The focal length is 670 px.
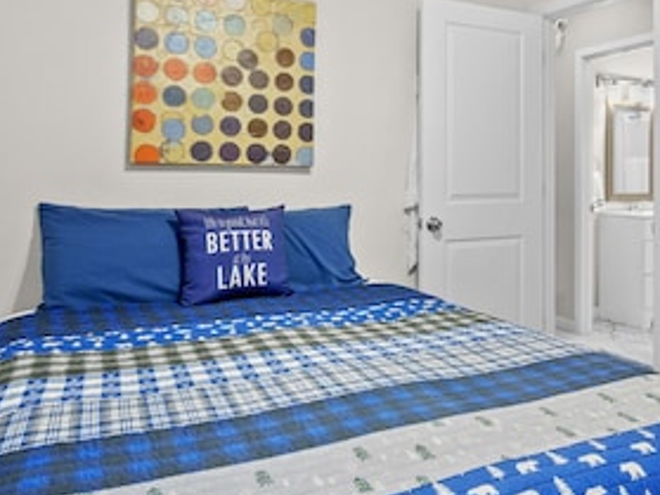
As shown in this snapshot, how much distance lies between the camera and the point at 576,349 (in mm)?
1662

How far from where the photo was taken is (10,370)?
165 centimetres

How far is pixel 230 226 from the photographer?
261cm

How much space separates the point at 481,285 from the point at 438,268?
0.27 metres

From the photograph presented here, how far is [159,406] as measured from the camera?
1.40 metres

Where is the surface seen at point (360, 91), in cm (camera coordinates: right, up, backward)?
(16, 76, -322)

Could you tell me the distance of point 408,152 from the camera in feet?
10.9

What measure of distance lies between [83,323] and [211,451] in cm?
115

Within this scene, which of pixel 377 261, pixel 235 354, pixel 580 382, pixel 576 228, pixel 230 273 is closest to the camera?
pixel 580 382

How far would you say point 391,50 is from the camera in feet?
10.7

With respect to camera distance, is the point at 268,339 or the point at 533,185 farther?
the point at 533,185

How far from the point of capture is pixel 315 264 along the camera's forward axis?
9.18ft

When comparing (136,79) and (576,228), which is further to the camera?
(576,228)

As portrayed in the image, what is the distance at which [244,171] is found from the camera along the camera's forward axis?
3.03m

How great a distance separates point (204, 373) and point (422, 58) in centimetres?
211

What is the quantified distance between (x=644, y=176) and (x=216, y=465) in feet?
16.9

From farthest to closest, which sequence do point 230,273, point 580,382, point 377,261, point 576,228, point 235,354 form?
point 576,228
point 377,261
point 230,273
point 235,354
point 580,382

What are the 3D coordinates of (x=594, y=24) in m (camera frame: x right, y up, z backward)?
(1.90, 1.59, -4.44)

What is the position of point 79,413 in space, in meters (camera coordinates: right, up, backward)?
(-0.44, -0.30, -1.37)

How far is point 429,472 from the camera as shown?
1.05 meters

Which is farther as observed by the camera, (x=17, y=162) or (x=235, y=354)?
(x=17, y=162)

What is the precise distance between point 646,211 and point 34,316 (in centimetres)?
417

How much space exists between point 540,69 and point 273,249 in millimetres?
1875
